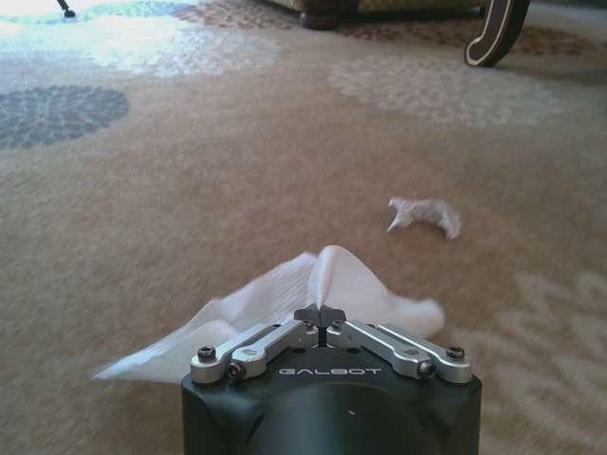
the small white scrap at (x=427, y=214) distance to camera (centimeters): 36.6
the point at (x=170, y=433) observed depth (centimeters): 20.6
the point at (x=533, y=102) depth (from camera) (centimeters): 67.5
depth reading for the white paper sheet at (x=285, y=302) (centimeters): 27.5
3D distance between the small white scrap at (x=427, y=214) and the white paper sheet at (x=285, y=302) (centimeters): 17.7
